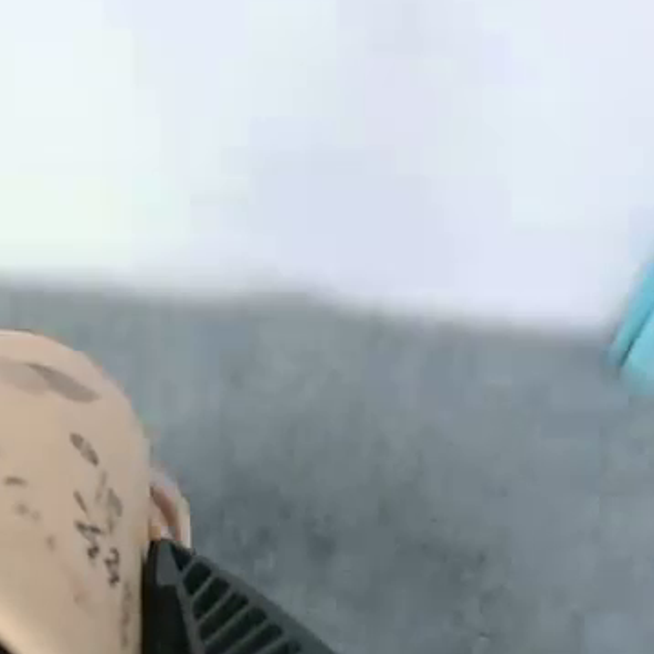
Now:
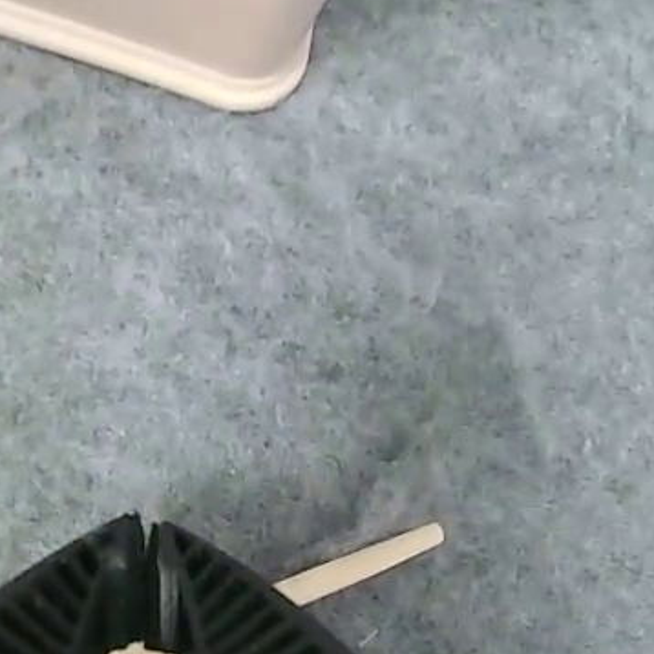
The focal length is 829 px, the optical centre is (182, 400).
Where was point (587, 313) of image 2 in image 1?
out of view
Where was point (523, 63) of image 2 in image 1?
hidden
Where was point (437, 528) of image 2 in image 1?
out of view
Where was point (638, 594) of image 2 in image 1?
out of view
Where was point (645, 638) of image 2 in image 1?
out of view
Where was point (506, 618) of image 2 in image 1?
out of view
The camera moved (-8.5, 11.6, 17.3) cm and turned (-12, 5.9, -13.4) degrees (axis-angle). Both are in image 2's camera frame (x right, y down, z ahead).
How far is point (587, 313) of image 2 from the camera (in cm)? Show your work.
Match in image 1: out of view, so can't triangulate
Depth by eye ~ 18.8 cm
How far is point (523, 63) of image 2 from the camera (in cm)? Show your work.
Match in image 1: hidden, so can't triangulate
Depth by eye ~ 20.1 cm
